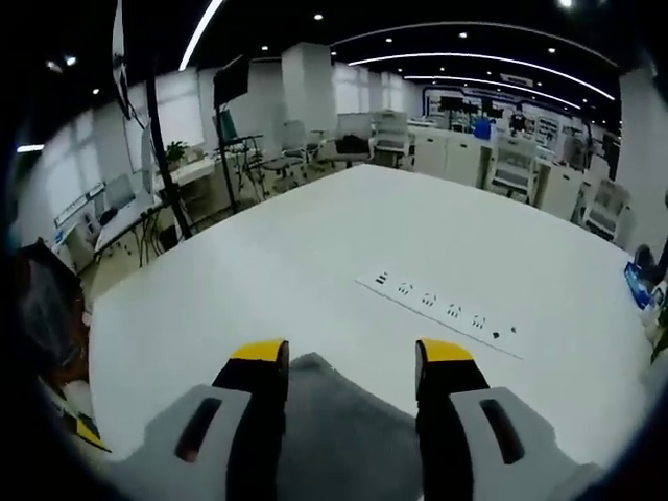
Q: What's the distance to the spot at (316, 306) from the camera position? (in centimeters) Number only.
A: 32.2
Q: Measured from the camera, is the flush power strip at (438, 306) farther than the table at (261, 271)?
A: no
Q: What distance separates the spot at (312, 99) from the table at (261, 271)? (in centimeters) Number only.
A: 434.3
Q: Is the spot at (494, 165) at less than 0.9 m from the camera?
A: no
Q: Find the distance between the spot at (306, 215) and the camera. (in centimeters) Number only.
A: 57.9
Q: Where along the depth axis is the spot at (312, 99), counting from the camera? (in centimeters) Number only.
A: 360.9
